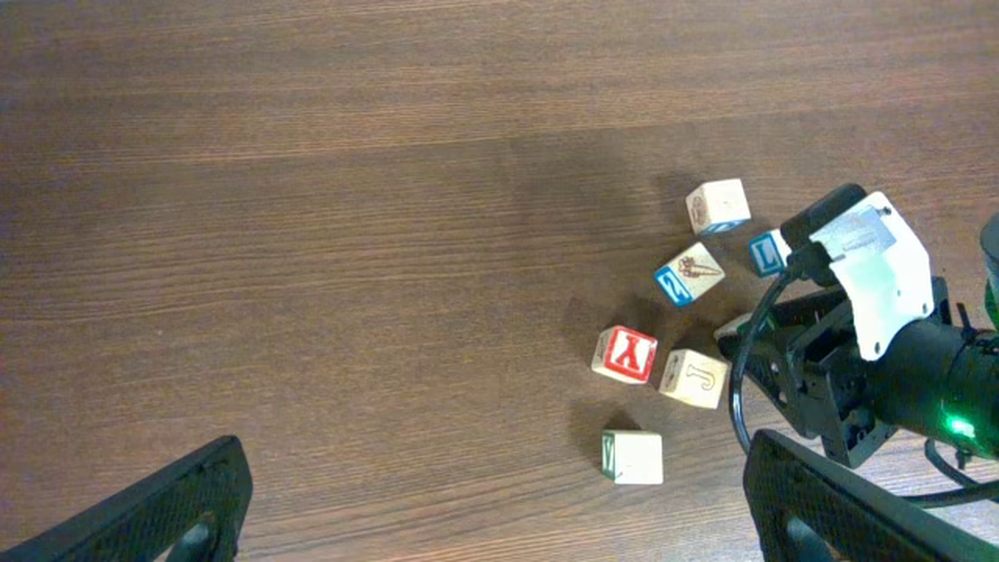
> In this photo, which way must the blue-marked cube near column 768, row 247 travel vertically to reach the pale cube near column 632, row 447: up or down?
Down.
> Does the red-lettered cube near column 626, row 348 measure narrower than 64 mm?
Yes.
> Quick one: the pale cube near column 632, row 447 narrower than 70 mm?
Yes.
> With respect to the picture, does the red-lettered cube near column 626, row 348 head down or up to reach the blue-marked cube near column 768, row 247?
Up.
> To be centred horizontally in the shot, must the blue-marked cube near column 768, row 247 move to the right or to the left?
Left.
